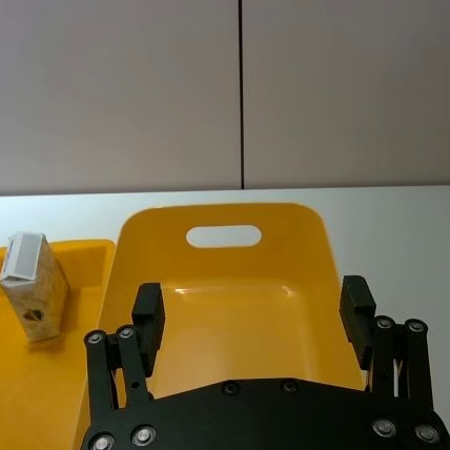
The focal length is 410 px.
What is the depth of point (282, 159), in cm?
59.4
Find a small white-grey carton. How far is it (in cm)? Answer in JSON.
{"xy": [36, 289], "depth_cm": 40.9}
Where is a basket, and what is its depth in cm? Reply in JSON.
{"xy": [223, 237], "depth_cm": 57.6}
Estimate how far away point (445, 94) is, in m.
0.507
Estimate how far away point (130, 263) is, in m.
0.427
